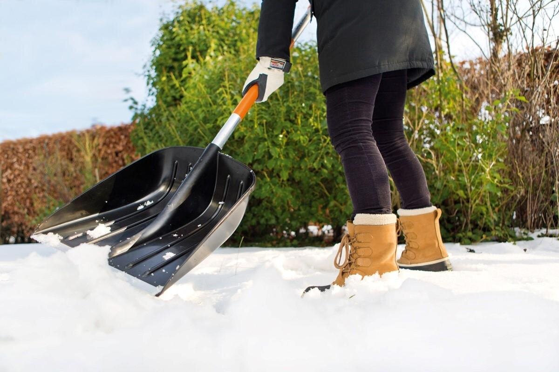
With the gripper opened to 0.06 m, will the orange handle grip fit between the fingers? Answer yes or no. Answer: yes
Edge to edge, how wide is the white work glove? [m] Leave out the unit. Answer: 0.1
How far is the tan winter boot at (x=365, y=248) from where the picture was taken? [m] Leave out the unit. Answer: 1.8
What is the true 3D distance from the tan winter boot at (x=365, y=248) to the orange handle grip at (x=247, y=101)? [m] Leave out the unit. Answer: 0.6
